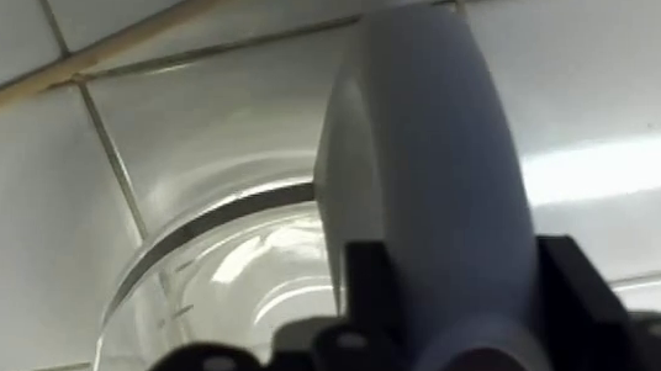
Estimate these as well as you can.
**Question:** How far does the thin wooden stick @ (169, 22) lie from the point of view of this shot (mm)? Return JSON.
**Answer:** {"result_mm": 251}

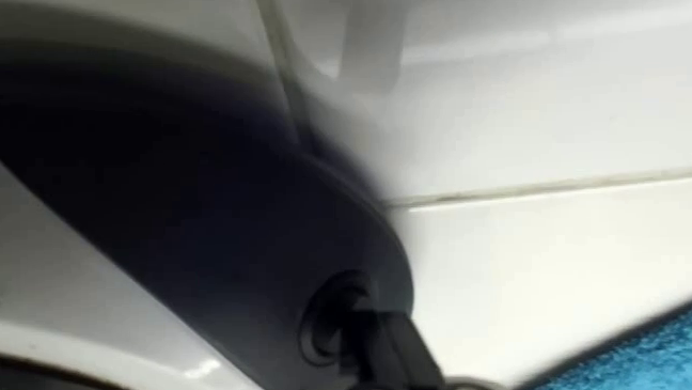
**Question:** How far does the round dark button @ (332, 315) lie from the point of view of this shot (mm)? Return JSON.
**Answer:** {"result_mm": 175}

